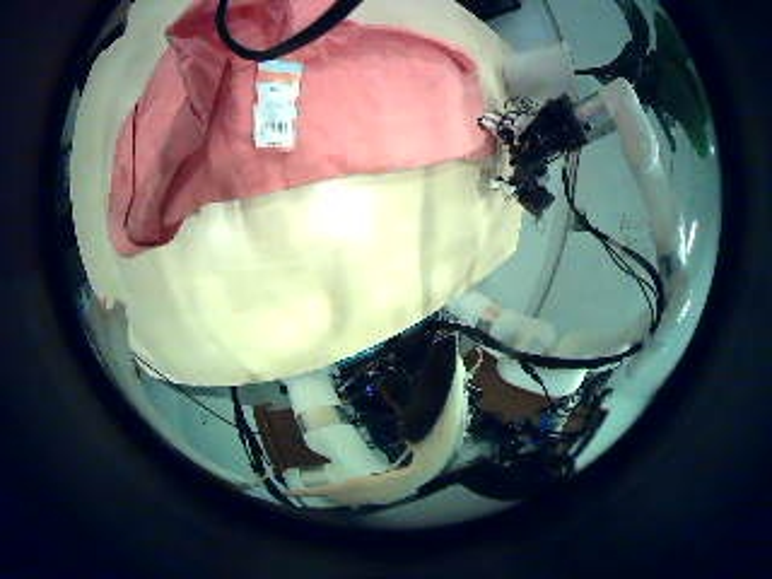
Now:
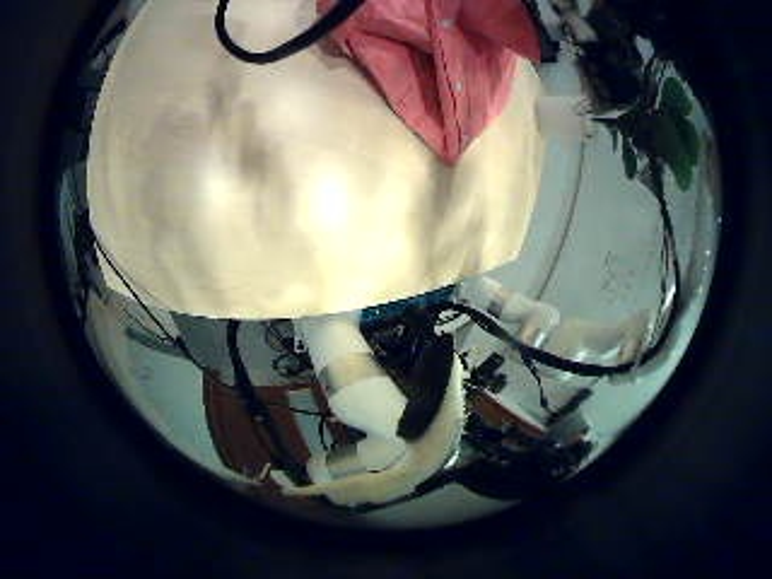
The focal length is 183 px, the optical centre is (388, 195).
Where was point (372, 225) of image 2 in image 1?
[291, 317]
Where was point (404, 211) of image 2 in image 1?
[319, 295]
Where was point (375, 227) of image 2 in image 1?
[294, 317]
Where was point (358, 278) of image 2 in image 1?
[304, 351]
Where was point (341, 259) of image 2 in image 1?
[278, 344]
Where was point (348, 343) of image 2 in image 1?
[313, 398]
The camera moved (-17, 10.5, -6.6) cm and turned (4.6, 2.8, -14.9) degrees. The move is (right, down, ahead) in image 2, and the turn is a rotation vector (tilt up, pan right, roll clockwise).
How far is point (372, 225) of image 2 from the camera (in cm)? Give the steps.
Match in image 1: (291, 317)
Lens distortion: too large to triangulate
Depth by eye ≈ 25.7 cm
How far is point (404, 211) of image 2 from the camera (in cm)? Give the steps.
Match in image 1: (319, 295)
Lens distortion: too large to triangulate
Depth by eye ≈ 28.1 cm
